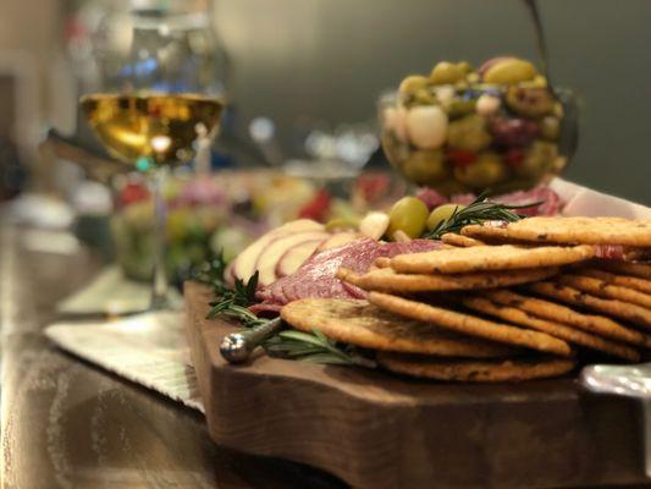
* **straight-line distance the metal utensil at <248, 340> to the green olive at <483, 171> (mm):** 225
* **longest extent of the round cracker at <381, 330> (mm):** 73
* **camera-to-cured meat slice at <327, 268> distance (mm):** 534
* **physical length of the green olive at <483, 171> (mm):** 23
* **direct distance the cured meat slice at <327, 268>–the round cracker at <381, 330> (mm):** 84
